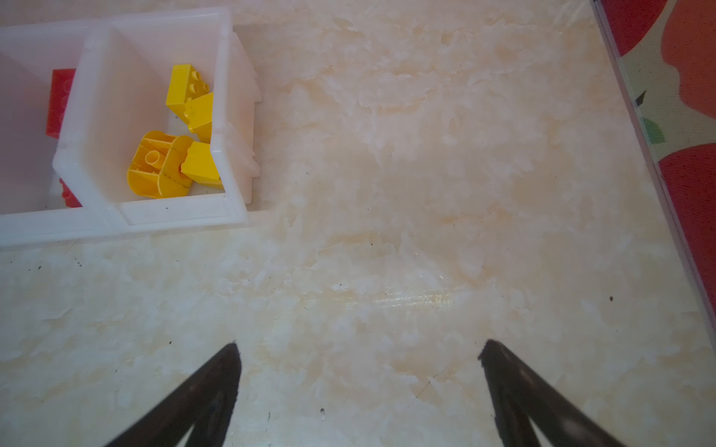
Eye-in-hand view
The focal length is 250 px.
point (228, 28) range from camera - 0.223 m
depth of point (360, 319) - 0.231 m
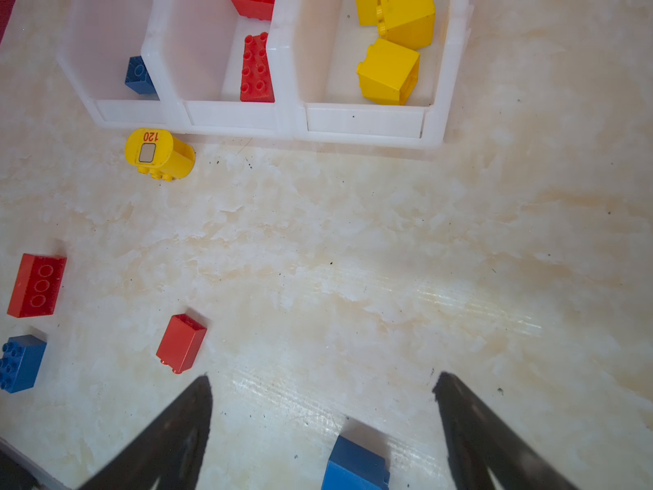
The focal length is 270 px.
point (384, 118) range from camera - 0.201 m
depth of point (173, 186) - 0.299 m
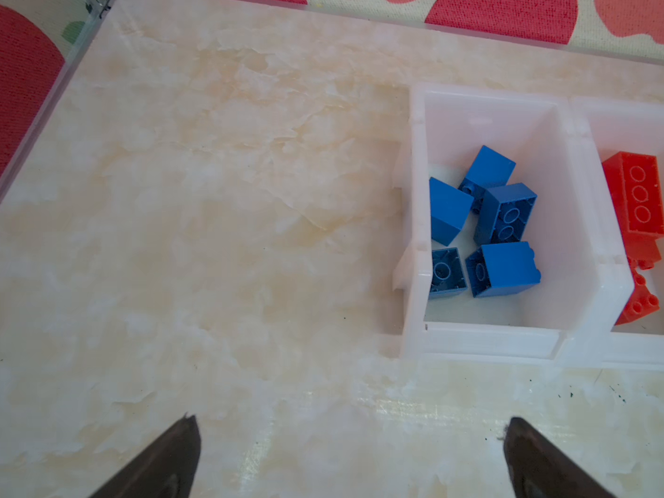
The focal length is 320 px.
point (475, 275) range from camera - 0.254 m
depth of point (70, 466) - 0.215 m
